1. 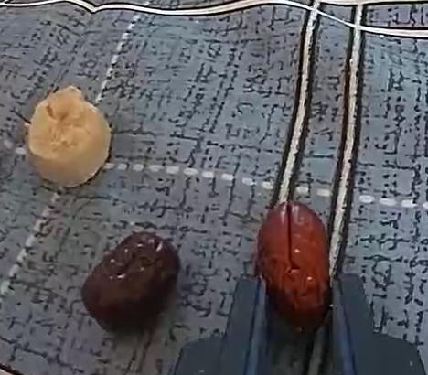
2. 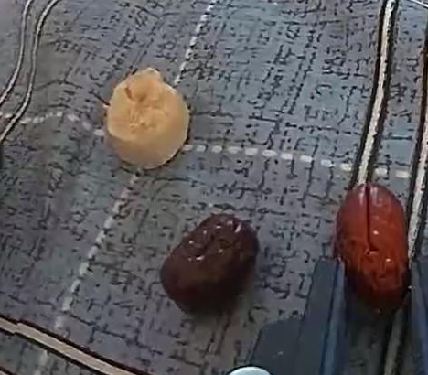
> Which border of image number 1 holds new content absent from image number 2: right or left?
right
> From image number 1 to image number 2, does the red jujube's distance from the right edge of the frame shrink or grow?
shrink
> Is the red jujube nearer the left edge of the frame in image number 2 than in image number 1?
no
